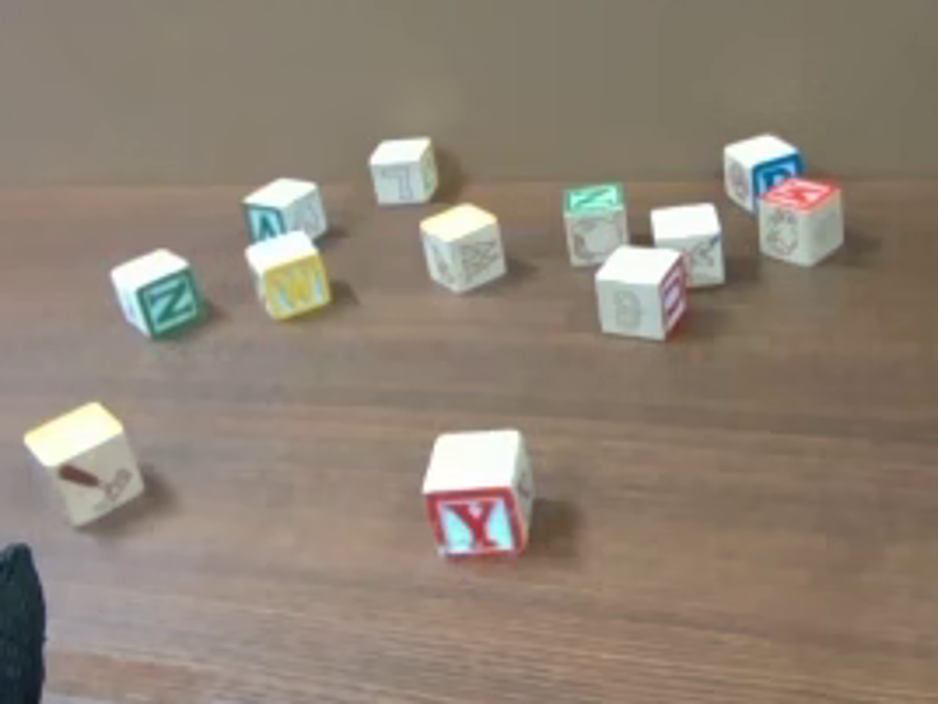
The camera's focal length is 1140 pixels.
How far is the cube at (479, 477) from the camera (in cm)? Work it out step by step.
Actual size ≈ 4.1 cm
Endpoints: (479, 432), (479, 555)
Apparent size = 555 - 432 = 123 px
Distance from the camera = focal length × actual size / apparent size = 1140 × 4.1 / 123 = 38.0 cm
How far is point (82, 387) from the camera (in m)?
0.525
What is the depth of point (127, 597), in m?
0.389
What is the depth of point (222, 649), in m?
0.361
